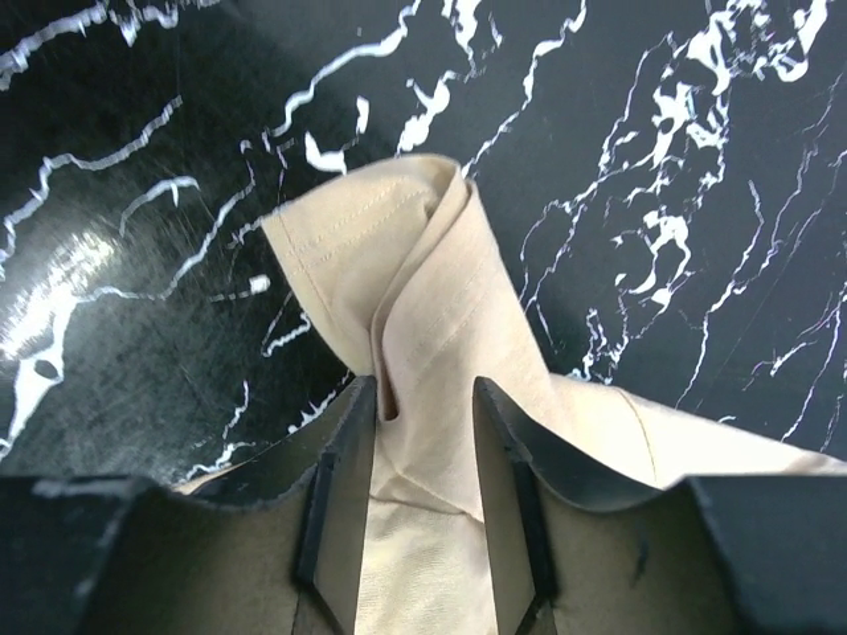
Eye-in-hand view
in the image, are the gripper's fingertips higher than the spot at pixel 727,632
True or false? True.
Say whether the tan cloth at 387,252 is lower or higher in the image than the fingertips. Higher.
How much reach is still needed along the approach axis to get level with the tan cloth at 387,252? About 4.5 centimetres.
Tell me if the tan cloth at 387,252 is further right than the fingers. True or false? False.
